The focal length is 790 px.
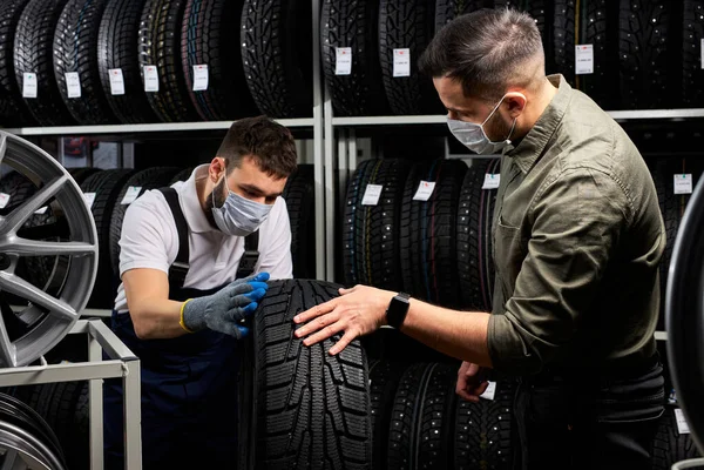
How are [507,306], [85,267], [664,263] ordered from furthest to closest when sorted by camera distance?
1. [664,263]
2. [85,267]
3. [507,306]

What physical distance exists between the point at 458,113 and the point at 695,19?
5.84 ft

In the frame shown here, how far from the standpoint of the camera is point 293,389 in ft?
6.29

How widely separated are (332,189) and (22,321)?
1940mm

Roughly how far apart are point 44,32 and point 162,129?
90 cm

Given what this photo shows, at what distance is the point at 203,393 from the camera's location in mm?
2957

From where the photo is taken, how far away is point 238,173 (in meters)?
2.79

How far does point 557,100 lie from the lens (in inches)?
76.2

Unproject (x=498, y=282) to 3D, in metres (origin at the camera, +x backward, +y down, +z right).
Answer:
(-2.24, 0.14, 0.42)

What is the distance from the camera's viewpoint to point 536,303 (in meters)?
1.79

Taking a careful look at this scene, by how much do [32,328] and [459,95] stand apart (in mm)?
1326

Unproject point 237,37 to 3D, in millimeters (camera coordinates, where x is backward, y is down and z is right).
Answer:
(-4051, -1014, -587)

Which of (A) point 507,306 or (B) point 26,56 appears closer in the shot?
(A) point 507,306

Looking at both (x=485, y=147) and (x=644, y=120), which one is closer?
(x=485, y=147)

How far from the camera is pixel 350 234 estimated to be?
12.2 feet

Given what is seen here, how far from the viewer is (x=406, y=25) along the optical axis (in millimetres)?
3633

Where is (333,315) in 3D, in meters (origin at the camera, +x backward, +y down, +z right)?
(-1.93, 0.20, -0.04)

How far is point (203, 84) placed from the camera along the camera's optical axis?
3.93m

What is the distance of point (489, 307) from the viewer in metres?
3.59

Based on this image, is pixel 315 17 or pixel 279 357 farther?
pixel 315 17

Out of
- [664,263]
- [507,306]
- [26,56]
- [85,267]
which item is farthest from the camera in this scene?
[26,56]

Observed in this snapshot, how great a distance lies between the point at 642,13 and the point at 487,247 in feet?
3.91

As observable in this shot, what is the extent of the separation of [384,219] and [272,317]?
174cm
